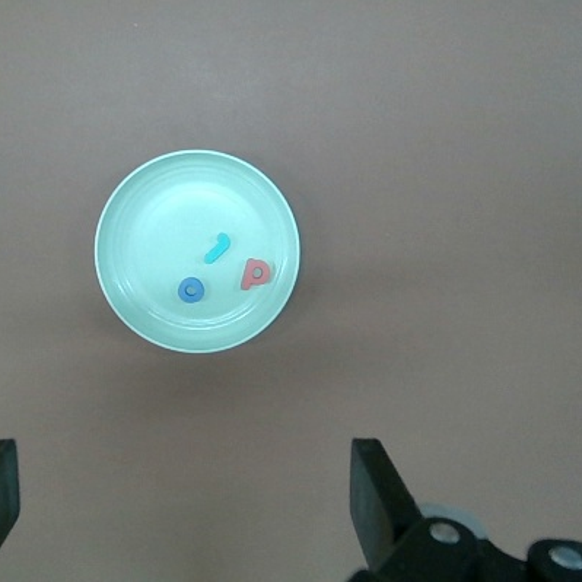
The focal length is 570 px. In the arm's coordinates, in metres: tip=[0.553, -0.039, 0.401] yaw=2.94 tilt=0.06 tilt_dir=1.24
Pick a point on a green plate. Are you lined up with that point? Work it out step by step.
Green plate: at (197, 251)
Where the gripper would land: (215, 240)
Offset right in the picture ≈ -0.017 m
Offset up in the picture ≈ -0.011 m
Picture right, in the arm's axes = (cos(yaw), sin(yaw)) = (cos(2.94), sin(2.94)) = (-0.980, 0.200)
Picture up, in the arm's axes = (-sin(yaw), cos(yaw)) = (-0.200, -0.980)
Move = offset right × picture right + offset up × picture up = -0.017 × (-0.980, 0.200) + (-0.011) × (-0.200, -0.980) = (0.019, 0.007) m
Target = tip + move = (0.553, -0.039) + (0.019, 0.007) = (0.572, -0.032) m
Distance to move = √(0.019² + 0.007²) = 0.02025 m
Lined up (within 0.02 m)? 0.02025 ≥ 0.02, so no
